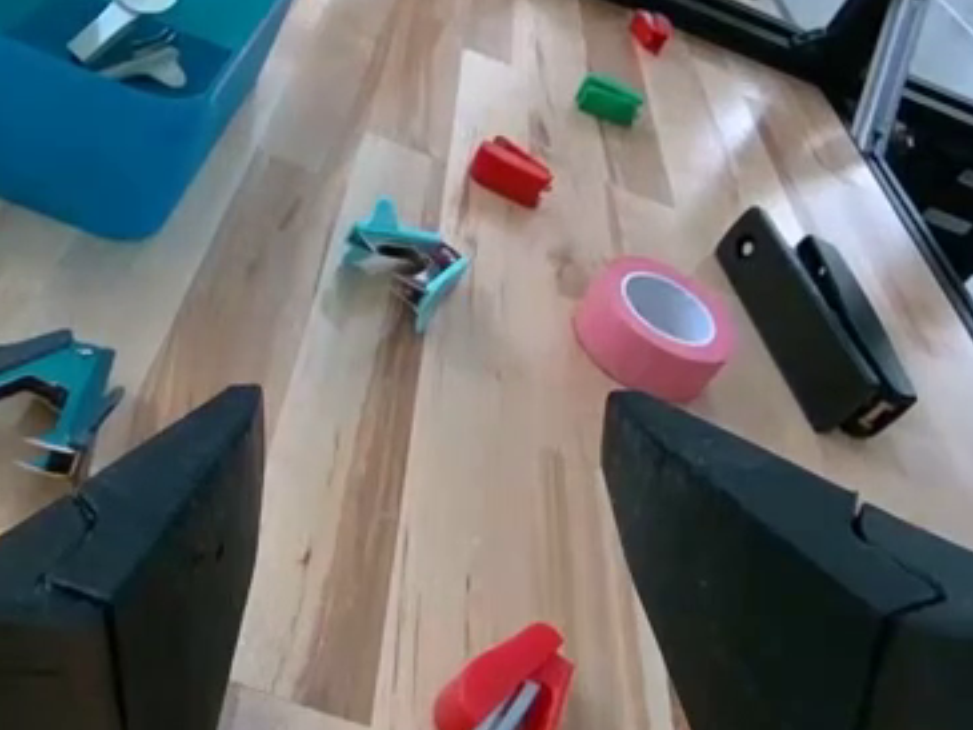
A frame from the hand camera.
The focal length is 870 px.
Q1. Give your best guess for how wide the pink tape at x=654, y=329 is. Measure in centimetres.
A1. Roughly 6 cm.

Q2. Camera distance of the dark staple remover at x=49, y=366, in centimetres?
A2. Roughly 24 cm.

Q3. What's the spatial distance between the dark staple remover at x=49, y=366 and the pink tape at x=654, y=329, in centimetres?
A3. Roughly 23 cm.

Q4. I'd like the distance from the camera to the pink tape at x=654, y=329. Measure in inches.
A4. Roughly 13 in.

